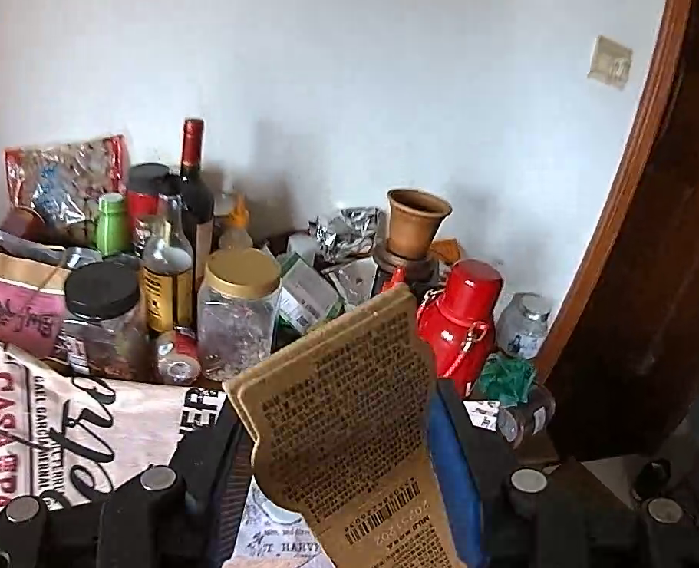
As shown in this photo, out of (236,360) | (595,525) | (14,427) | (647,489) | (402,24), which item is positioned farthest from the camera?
(647,489)

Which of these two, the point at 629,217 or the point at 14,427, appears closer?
the point at 14,427

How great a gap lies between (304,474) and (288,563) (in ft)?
1.21

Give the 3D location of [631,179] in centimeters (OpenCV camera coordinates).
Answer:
(58.5, -21.3, 83.0)

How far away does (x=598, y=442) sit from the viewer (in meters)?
1.62

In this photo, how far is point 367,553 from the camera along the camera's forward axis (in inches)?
4.71

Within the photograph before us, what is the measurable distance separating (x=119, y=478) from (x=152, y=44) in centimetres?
60.6

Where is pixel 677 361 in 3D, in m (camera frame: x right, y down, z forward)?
(1.213, 0.293, 1.413)

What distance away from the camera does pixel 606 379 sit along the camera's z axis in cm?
173.1

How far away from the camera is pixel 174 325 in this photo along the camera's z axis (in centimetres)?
60.1

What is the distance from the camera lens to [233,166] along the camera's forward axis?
0.74m

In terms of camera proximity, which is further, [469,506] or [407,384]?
[407,384]

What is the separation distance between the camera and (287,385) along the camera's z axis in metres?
0.10

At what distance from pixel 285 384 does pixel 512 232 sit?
0.86m

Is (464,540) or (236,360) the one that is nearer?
(464,540)

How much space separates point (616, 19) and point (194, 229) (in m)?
0.81

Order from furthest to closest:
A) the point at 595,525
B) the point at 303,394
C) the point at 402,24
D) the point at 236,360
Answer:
the point at 402,24 → the point at 236,360 → the point at 303,394 → the point at 595,525

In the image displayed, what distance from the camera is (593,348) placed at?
70.72 inches

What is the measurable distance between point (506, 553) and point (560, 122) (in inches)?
33.82

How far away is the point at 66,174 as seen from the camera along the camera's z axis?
26.62 inches

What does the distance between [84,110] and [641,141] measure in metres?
1.03

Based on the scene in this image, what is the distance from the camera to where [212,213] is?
2.038ft

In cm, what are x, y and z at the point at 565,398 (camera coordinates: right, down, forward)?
(92.1, 49.3, 181.3)
